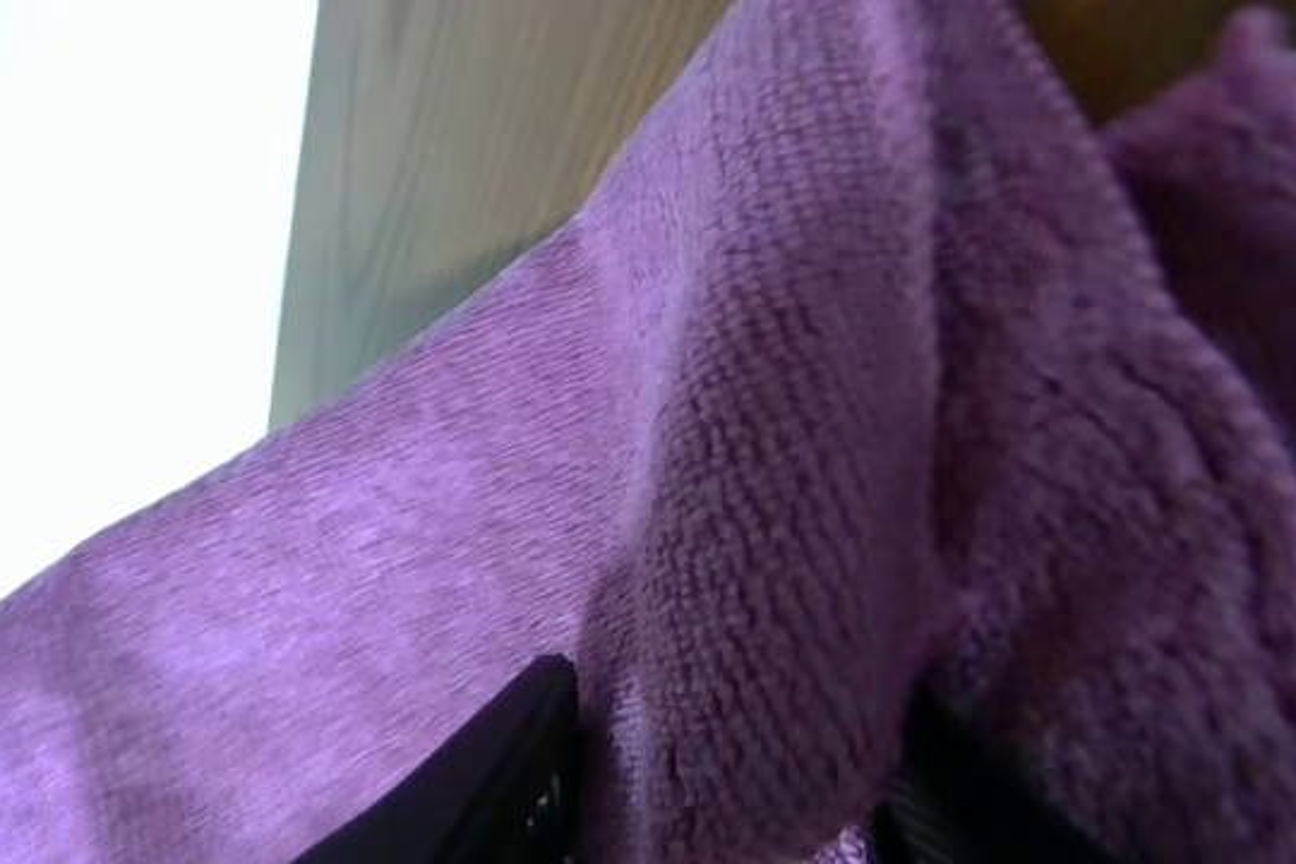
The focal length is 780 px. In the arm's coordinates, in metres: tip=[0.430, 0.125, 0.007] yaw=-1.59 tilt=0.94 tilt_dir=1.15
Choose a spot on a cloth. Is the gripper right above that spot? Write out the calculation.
Cloth: pixel (966, 397)
Where the gripper would land: (713, 714)
Gap right in the image ≈ 0.023 m
Gap up in the image ≈ 0.040 m
Image right, in the arm's axes = (cos(yaw), sin(yaw)) = (cos(-1.59), sin(-1.59)) = (-0.019, -1.000)
Image up, in the arm's axes = (-sin(yaw), cos(yaw)) = (1.000, -0.019)
Move = gap right × image right + gap up × image up = 0.023 × (-0.019, -1.000) + 0.040 × (1.000, -0.019) = (0.040, -0.024) m
Goal = tip + move = (0.430, 0.125) + (0.040, -0.024) = (0.470, 0.101) m
Length of the move = √(0.040² + (-0.024)²) = 0.047 m
Lined up (within 0.02 m)? 0.047 ≥ 0.02, so no
